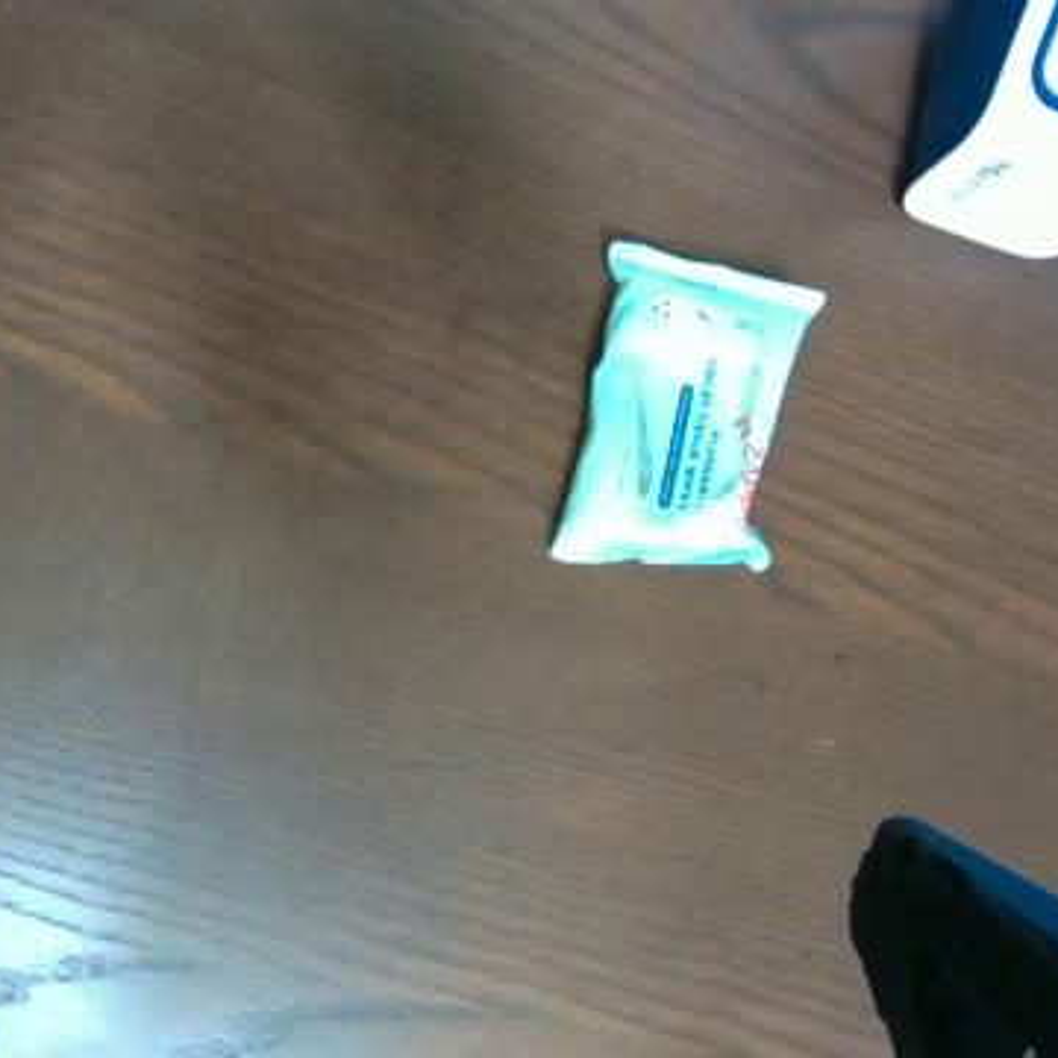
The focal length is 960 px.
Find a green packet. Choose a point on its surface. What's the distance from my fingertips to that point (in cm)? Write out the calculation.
Where the fingertips would meet: at (384, 869), depth ≈ 9.5 cm
Green packet: at (712, 321), depth ≈ 36.6 cm
Ahead = object depth − fingertip depth = 36.6 − 9.5 = 27.1 cm
Right of the fingertips ≈ 12.3 cm
Down from the fingertips ≈ -11.5 cm
Distance = √(ahead² + right² + down²) = √(27.1² + 12.3² + (-11.5)²) = 31.9 cm
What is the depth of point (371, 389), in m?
0.369
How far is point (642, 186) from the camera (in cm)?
40.2
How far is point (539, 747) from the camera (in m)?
0.373
